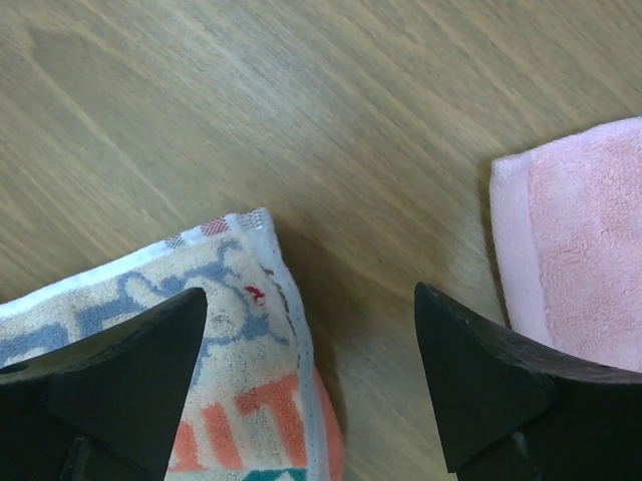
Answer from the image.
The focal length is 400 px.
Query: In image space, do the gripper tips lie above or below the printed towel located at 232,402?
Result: above
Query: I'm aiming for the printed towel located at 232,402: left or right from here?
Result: left
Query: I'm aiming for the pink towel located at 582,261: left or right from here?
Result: right
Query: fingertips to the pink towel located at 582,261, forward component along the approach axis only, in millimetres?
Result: 8
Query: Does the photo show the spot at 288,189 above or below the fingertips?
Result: above
